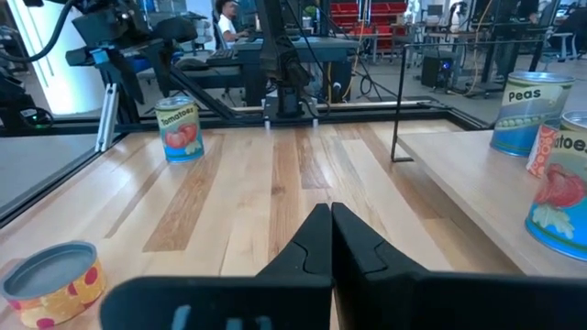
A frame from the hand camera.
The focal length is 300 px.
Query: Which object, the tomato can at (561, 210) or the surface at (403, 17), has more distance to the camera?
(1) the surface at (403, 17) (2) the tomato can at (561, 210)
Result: 1
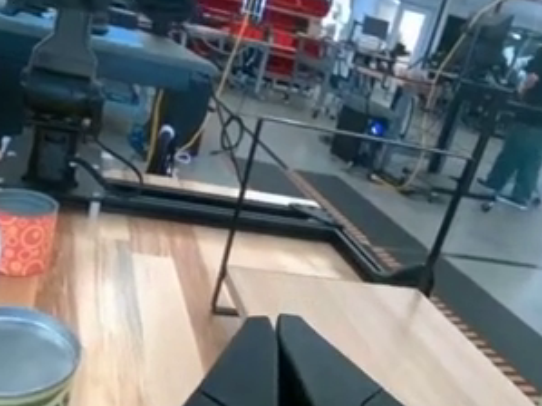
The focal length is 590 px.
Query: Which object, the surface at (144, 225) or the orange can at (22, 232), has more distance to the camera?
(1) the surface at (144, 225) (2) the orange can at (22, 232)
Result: 1
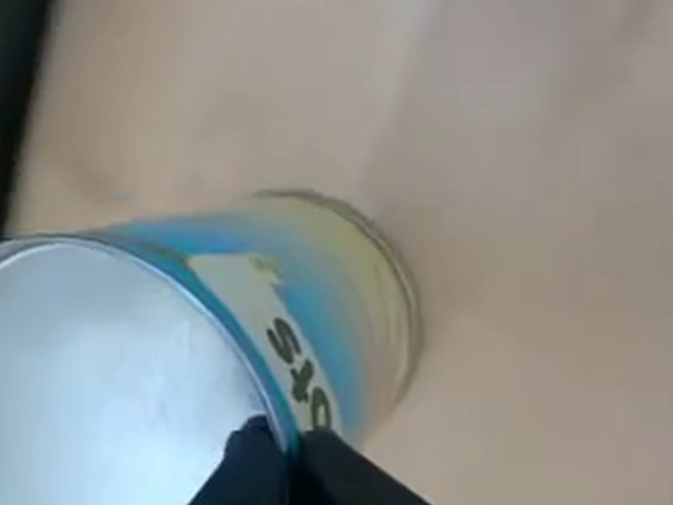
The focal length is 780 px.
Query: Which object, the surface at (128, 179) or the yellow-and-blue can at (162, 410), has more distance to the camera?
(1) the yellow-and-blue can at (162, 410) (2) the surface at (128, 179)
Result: 2
